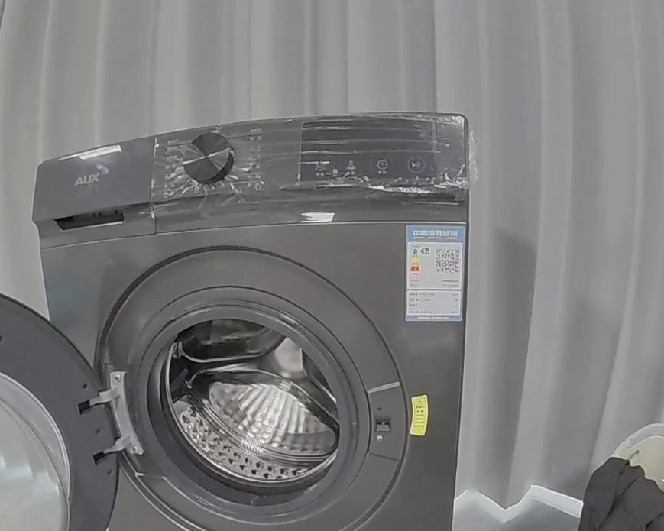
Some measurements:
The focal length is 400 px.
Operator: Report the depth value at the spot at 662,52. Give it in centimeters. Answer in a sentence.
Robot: From the lens, the spot at 662,52 is about 74.0cm away.
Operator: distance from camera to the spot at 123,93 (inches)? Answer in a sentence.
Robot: In this image, the depth of the spot at 123,93 is roughly 38.1in.
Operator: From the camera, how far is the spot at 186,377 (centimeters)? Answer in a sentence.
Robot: The spot at 186,377 has a depth from the camera of 60.6cm.
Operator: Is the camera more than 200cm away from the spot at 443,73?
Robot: no
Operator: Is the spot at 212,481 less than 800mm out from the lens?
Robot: yes
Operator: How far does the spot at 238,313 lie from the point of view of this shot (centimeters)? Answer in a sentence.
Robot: The spot at 238,313 appears at a camera distance of 49.3cm.
